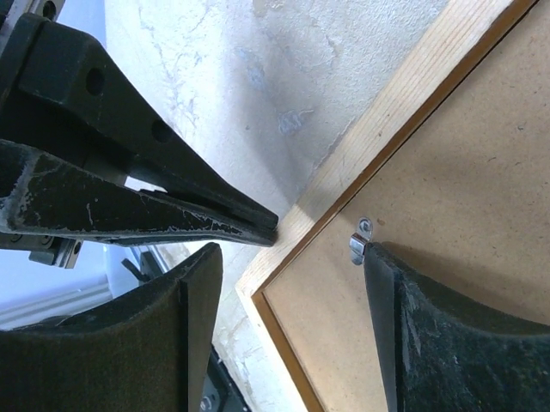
Which is further off, the point at column 363, row 287 or the point at column 248, row 35?
Answer:
point at column 248, row 35
What depth does the camera see the point at column 387, row 204 at (metres)? Just the number.
Answer:
0.141
Out of the point at column 206, row 184 and the point at column 511, row 263, which one is the farther away?
Answer:
point at column 206, row 184
What distance separates the small metal clip near column 359, row 240 from the point at column 206, row 184 (metres)? Just the number.
Answer:
0.066
What's the camera's distance to the small metal clip near column 359, row 240 (metres)? Just the number.
Answer:
0.153
Can you measure the point at column 363, row 287 to the point at column 511, row 263 (metres)? Just the number.
Answer:
0.065
